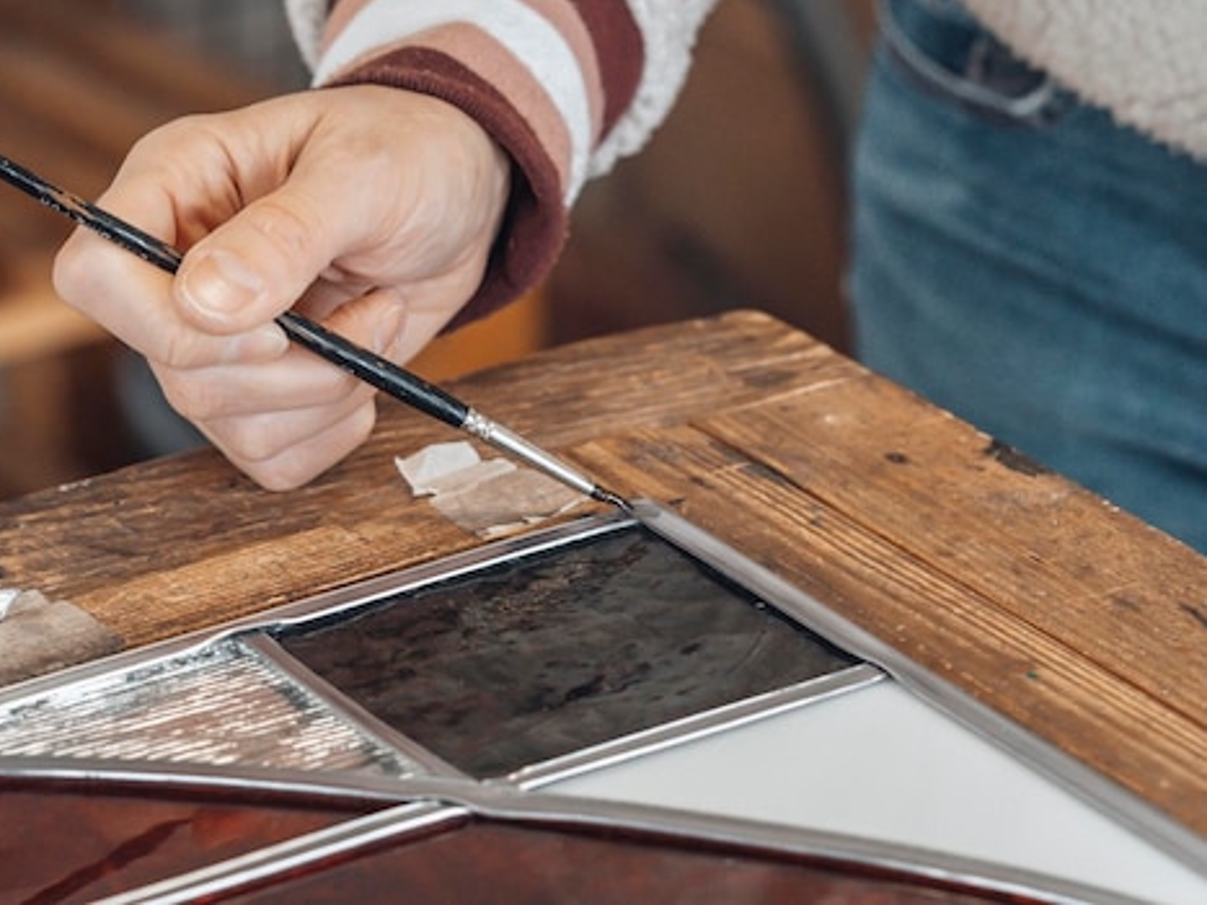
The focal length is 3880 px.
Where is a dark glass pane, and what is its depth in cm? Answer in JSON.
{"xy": [559, 652], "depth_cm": 70.3}
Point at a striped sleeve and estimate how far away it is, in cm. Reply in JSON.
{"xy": [492, 47], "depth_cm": 81.7}
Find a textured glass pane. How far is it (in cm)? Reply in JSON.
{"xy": [174, 720], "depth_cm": 68.5}
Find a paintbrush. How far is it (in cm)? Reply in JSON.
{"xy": [290, 324], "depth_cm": 76.9}
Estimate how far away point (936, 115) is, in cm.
95.1
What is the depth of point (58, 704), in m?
0.69
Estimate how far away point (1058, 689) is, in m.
0.69
